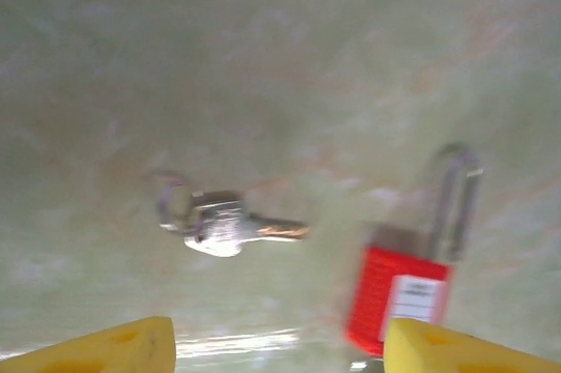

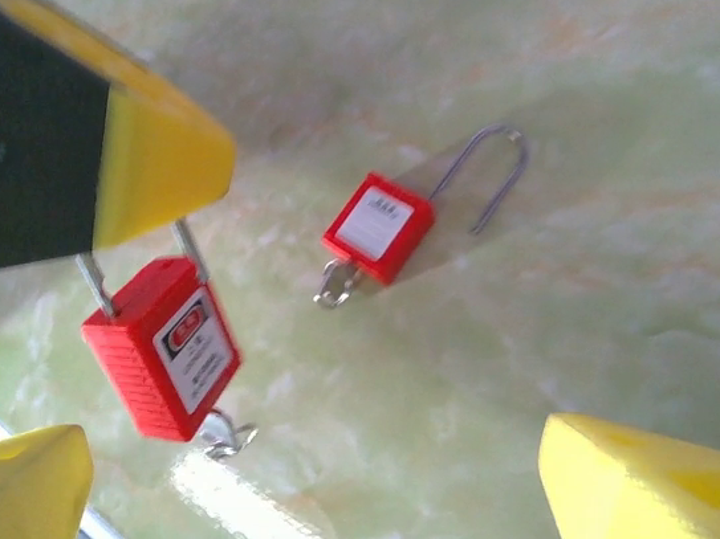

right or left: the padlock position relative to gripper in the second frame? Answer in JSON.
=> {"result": "left"}
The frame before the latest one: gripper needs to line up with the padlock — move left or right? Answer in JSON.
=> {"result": "right"}
